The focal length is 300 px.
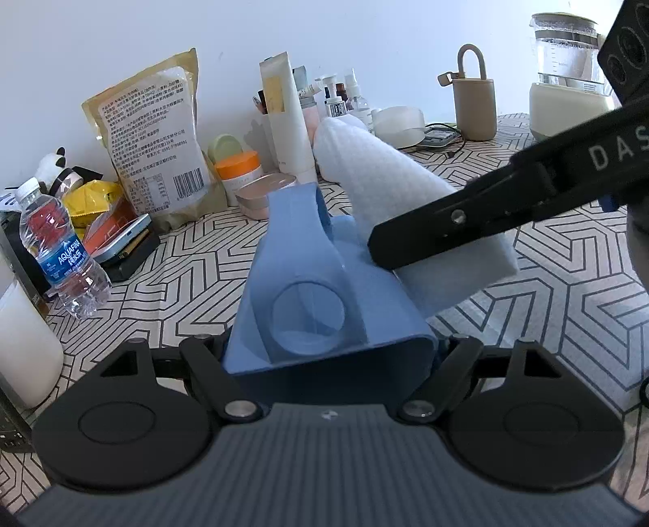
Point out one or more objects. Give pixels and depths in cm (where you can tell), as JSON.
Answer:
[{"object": "white wall", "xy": [203, 32], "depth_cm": 35.7}, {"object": "blue container", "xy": [324, 309]}, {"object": "geometric-patterned worktop", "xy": [568, 292], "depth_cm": 15.2}]

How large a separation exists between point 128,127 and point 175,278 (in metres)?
0.217

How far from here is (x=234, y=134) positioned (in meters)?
0.439

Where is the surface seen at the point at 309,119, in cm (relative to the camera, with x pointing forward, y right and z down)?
(35.9, -2.3, -17.2)

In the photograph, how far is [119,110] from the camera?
0.289 meters

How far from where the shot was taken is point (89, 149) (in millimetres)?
362

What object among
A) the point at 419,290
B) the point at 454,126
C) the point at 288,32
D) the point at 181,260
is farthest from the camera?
the point at 454,126

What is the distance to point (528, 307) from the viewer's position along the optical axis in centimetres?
15.3

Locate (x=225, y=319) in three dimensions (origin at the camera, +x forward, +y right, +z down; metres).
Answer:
(0.207, -0.073, 0.047)

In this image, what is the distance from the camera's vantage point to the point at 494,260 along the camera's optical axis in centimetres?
9.9

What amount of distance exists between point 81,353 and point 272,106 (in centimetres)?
34.0

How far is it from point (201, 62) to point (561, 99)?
54.3cm

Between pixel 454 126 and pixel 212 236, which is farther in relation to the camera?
pixel 454 126

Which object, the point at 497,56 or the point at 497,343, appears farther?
the point at 497,56

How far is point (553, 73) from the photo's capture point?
0.298 m

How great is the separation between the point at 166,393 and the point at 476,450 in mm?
71

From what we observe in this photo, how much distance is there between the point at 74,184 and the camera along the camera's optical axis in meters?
0.291

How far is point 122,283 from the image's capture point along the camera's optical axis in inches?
10.81
